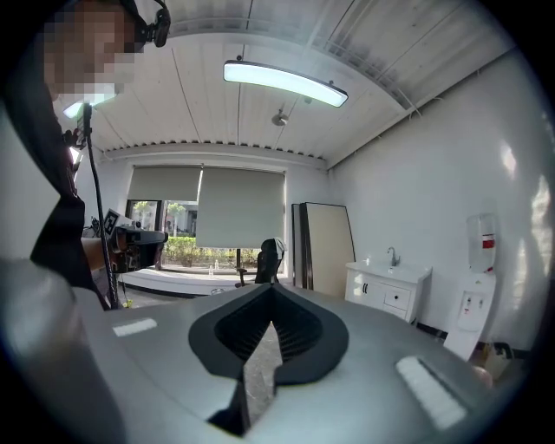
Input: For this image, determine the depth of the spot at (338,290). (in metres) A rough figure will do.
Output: Approx. 1.91 m.
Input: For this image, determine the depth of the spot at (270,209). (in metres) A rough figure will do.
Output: Approx. 2.65 m.
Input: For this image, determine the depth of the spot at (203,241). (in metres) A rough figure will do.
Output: Approx. 2.26 m.
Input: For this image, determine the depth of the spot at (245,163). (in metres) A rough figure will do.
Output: Approx. 2.47 m.
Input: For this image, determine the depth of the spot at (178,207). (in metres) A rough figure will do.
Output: Approx. 2.30 m.
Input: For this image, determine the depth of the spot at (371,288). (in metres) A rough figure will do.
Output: Approx. 1.29 m.
